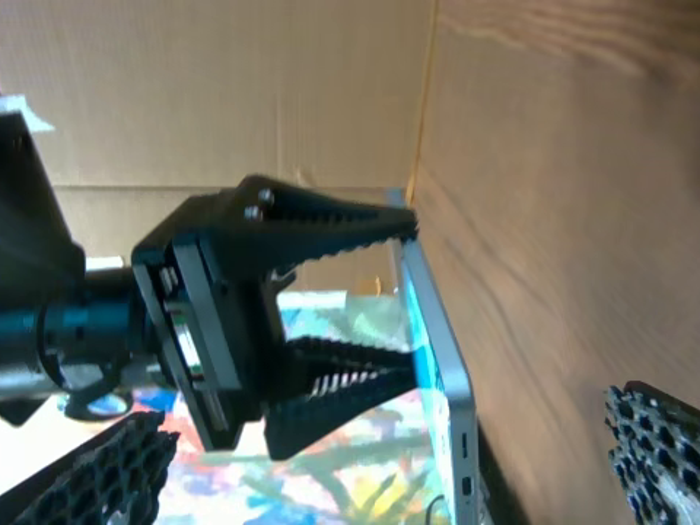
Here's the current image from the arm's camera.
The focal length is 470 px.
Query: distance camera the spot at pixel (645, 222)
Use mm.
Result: That's 268 mm.
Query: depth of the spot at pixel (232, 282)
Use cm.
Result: It's 16.9 cm away.
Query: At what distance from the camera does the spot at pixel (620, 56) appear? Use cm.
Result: It's 28.5 cm away.
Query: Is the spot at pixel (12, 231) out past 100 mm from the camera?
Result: yes
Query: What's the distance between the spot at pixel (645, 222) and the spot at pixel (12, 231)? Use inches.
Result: Close to 12.3 in.
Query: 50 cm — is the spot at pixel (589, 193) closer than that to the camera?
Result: yes
